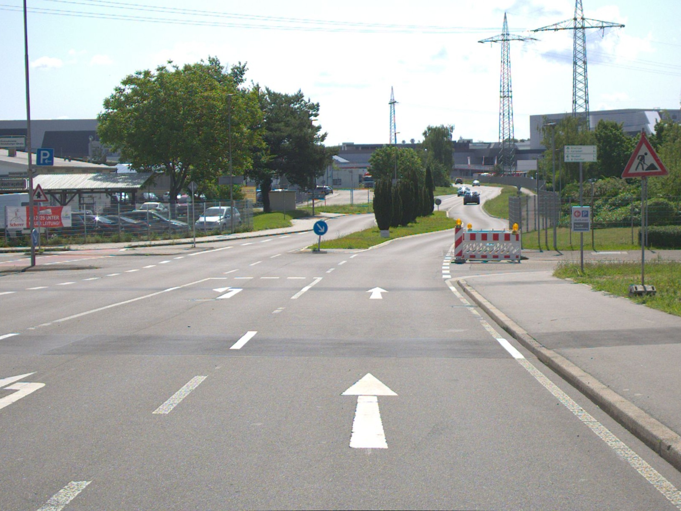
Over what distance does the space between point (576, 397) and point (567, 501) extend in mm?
5095

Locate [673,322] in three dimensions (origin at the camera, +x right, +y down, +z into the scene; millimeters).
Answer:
(4594, 919, 20102)

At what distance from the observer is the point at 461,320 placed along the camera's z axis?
23.2m

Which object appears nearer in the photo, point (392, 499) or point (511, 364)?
point (392, 499)

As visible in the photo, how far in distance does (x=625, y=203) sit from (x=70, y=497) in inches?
2521

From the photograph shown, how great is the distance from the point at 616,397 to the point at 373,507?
4843 mm

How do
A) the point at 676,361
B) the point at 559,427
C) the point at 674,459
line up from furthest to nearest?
the point at 676,361 > the point at 559,427 > the point at 674,459

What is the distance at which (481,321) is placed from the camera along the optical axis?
22.9 m

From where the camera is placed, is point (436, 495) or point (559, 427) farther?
point (559, 427)

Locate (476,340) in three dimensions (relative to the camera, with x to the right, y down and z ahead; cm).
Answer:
(183, 113, 1957)

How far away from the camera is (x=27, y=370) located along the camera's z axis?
15.2m

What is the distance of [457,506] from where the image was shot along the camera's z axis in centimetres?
805

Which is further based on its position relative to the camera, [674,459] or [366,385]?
[366,385]

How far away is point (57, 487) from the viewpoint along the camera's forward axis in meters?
8.55

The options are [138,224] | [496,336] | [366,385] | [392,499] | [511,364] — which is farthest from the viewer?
[138,224]

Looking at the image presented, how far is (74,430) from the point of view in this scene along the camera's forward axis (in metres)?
10.8

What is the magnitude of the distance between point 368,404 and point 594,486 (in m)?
4.02

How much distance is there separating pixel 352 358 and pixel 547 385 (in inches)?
133

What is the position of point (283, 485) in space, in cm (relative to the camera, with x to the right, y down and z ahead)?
(-34, 135, 863)

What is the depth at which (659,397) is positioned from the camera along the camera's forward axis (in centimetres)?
1210

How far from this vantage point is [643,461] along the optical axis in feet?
31.6

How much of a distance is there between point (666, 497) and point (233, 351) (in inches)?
378

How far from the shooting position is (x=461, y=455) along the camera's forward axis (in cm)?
982
